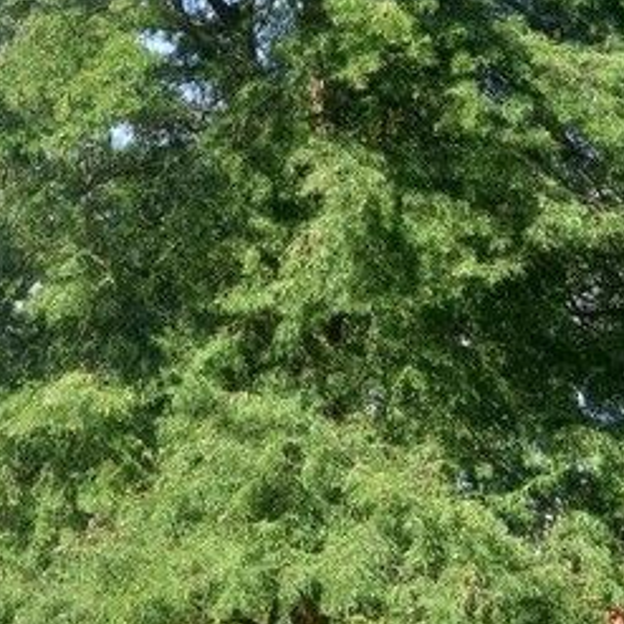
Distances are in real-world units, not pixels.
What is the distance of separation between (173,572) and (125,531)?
821 mm

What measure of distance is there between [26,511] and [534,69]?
5.49m

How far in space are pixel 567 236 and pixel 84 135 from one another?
3.84m

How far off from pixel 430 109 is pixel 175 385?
322 cm

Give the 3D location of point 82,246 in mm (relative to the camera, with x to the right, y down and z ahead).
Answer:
(-1910, -550, 11086)

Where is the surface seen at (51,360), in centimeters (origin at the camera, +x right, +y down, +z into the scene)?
(-225, 41, 1162)

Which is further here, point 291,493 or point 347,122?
point 347,122

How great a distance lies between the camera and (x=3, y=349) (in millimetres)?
11975

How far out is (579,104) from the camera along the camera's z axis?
32.8ft

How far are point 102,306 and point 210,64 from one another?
96.2 inches

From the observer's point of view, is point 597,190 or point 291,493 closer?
point 291,493

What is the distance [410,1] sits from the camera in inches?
426

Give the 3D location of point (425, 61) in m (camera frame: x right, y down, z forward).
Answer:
(0.90, -1.98, 10.47)

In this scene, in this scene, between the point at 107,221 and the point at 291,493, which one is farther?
the point at 107,221

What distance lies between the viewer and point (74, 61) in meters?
10.4

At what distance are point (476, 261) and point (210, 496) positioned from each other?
2.57 metres

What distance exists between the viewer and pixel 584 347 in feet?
38.2

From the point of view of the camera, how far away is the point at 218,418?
998cm

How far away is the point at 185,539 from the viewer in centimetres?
938

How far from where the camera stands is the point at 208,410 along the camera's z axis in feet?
33.3

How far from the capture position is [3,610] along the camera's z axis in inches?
413
